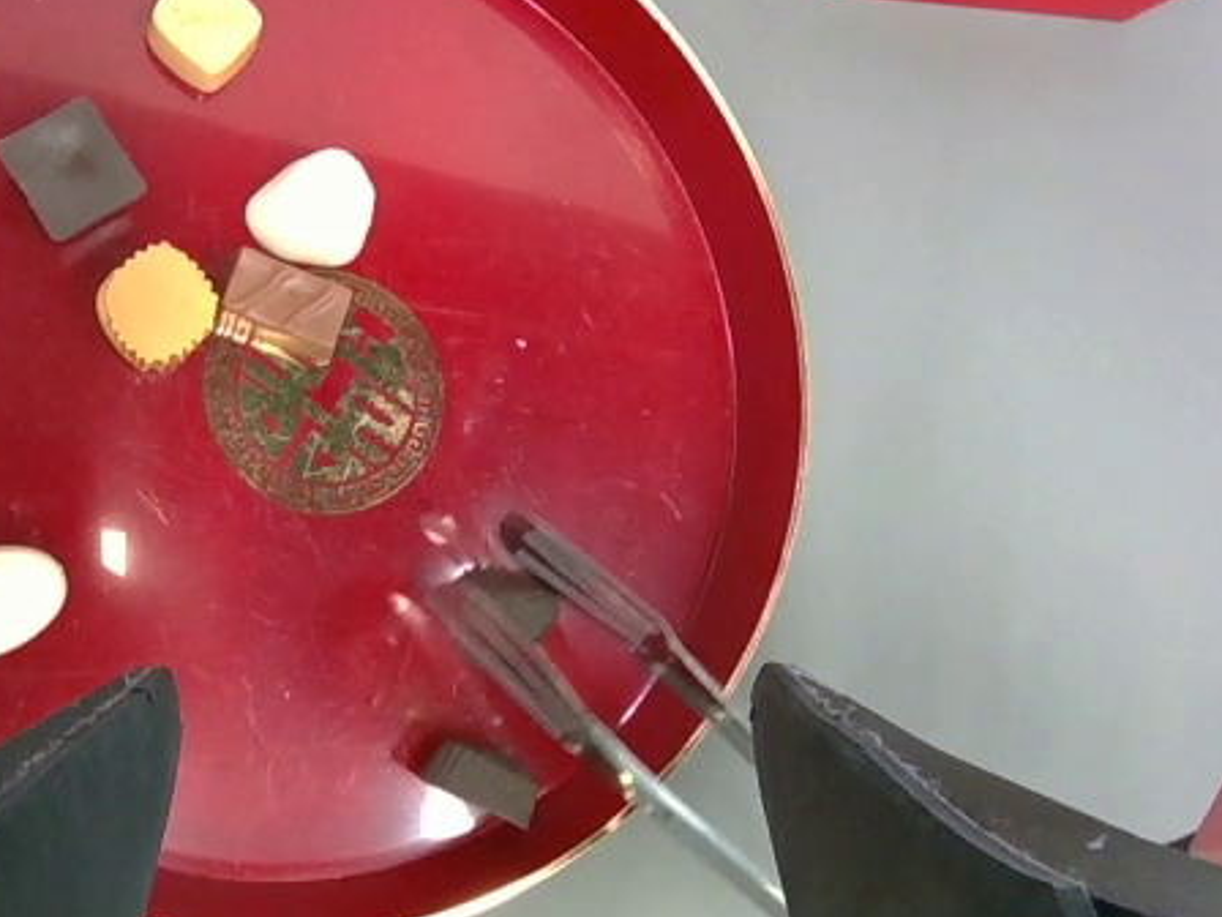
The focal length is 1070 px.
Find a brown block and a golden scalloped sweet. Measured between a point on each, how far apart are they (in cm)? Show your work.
Brown block: pixel (285, 309), depth: about 29.4 cm
Golden scalloped sweet: pixel (156, 307), depth: about 27.7 cm
Offset across the image: about 3.1 cm
Depth offset = 29.4 - 27.7 = 1.7 cm
Distance = sqrt(offset across the image^2 + depth offset^2) = sqrt(3.1^2 + 1.7^2) = 3.5 cm
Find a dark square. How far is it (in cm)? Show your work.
Location: (69, 170)
Edge pixels: (39, 119), (104, 220)
Size in the image = sqrt((104 - 39)^2 + (220 - 119)^2) = 120 px
Physical size: about 2.9 cm
Distance = focal length * physical size / size in the image = 1070 * 2.9 / 120 = 25.9 cm
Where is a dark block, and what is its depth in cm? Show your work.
Location: (481, 779)
Edge pixels: (430, 754), (535, 806)
Size in the image = sqrt((535 - 430)^2 + (806 - 754)^2) = 117 px
Physical size: about 3.4 cm
Distance = focal length * physical size / size in the image = 1070 * 3.4 / 117 = 31.1 cm
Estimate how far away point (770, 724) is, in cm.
13.9
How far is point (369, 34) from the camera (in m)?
0.309
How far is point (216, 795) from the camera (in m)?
0.295
